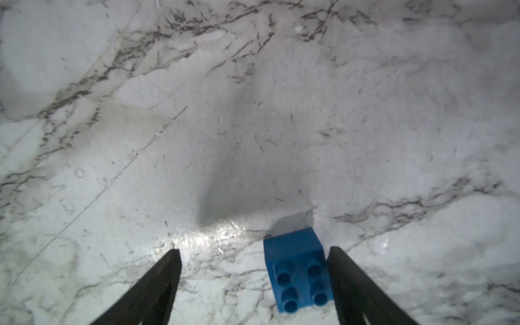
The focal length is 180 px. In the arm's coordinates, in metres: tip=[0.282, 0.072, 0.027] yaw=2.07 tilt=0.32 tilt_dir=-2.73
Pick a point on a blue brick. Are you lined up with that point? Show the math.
Blue brick: pixel (295, 256)
Going straight down, the gripper lands at: (253, 238)
Gap right in the picture ~ 0.021 m
Gap up in the picture ~ 0.002 m
Picture right, in the arm's axes = (cos(yaw), sin(yaw)) = (cos(2.07), sin(2.07)) = (-0.479, 0.878)
Picture up, in the arm's axes = (-sin(yaw), cos(yaw)) = (-0.878, -0.479)
Move = gap right * picture right + gap up * picture up = 0.021 * (-0.479, 0.878) + 0.002 * (-0.878, -0.479) = (-0.012, 0.017) m
New position = tip + move = (0.282, 0.072) + (-0.012, 0.017) = (0.270, 0.089) m
Distance to move = sqrt((-0.012)**2 + 0.017**2) = 0.021 m
Lined up (within 0.02 m)? 0.021 >= 0.02, so no
